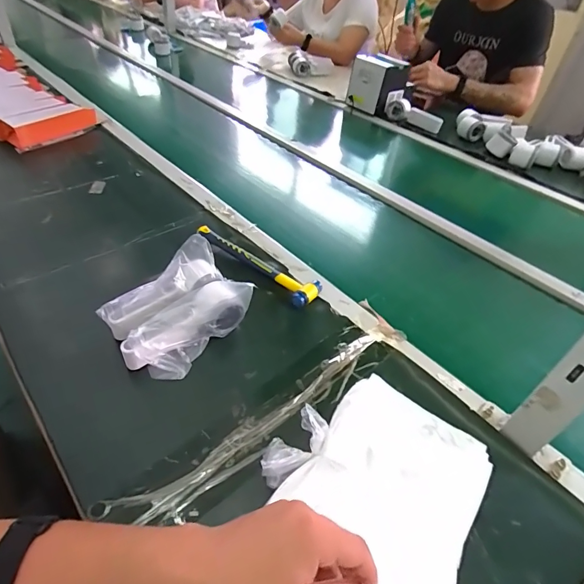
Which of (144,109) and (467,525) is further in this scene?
(144,109)

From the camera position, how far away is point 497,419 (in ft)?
1.74

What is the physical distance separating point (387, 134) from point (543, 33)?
1.868 feet

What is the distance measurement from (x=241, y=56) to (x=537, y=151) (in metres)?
1.26

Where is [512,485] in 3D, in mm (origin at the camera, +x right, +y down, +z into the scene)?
(233, 205, 465)

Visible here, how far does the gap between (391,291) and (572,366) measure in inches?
30.42

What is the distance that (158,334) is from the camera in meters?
0.50

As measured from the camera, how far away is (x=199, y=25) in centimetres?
181.0

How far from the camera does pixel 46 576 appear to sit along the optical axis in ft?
0.88

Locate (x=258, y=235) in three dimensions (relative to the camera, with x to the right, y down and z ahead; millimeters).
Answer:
(-64, -108, 756)

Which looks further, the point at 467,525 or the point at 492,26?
the point at 492,26

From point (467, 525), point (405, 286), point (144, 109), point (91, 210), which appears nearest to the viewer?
point (467, 525)

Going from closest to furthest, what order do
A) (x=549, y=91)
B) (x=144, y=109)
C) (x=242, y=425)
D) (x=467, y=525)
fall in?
(x=467, y=525), (x=242, y=425), (x=144, y=109), (x=549, y=91)

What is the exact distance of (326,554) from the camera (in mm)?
284

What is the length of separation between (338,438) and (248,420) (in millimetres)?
119

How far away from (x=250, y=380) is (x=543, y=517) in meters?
0.34

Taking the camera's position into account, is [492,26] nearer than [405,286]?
No

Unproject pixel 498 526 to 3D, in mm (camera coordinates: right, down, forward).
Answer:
(206, 234, 438)

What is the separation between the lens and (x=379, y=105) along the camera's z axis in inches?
48.62

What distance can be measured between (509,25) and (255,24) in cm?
120.7

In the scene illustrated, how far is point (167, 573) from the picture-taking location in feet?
0.87

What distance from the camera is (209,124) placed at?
1.60 m

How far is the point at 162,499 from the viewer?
1.348 ft
